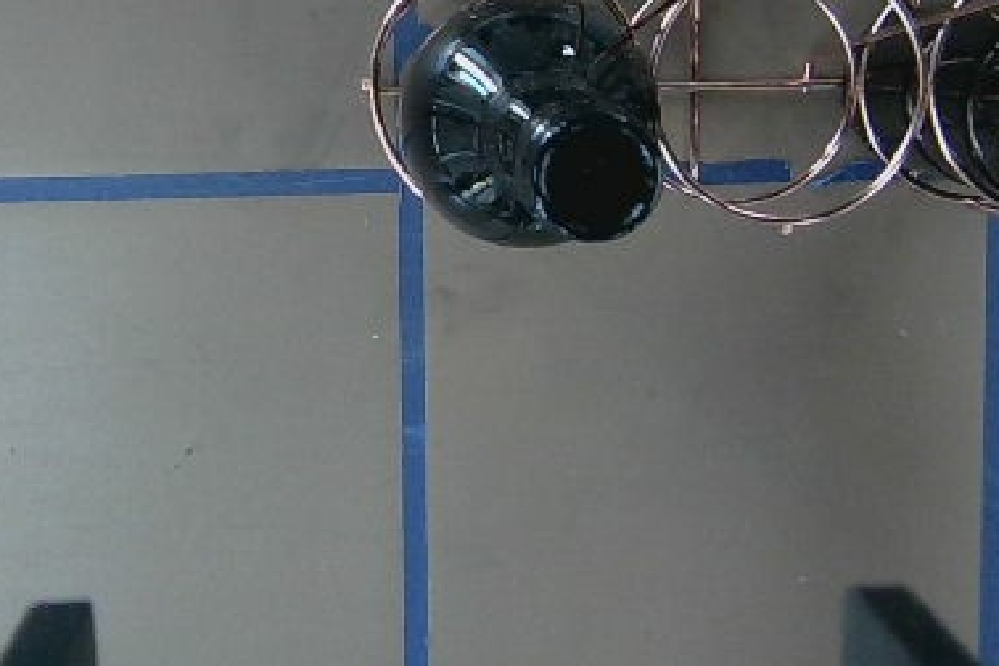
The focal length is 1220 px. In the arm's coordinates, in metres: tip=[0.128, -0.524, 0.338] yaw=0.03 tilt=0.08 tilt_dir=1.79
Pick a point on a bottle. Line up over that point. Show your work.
Bottle: at (561, 167)
Where the gripper would land: (417, 304)
Error right in the picture ≈ 0.025 m
Error up in the picture ≈ 0.058 m
Picture right, in the arm's axes = (cos(yaw), sin(yaw)) = (cos(0.03), sin(0.03)) = (1.000, 0.030)
Picture up, in the arm's axes = (-sin(yaw), cos(yaw)) = (-0.030, 1.000)
Move = error right * picture right + error up * picture up = 0.025 * (1.000, 0.030) + 0.058 * (-0.030, 1.000) = (0.023, 0.059) m
New position = tip + move = (0.128, -0.524) + (0.023, 0.059) = (0.151, -0.465) m
Distance to move = sqrt(0.023^2 + 0.059^2) = 0.063 m
Already lined up (within 0.02 m)? 0.063 >= 0.02, so no
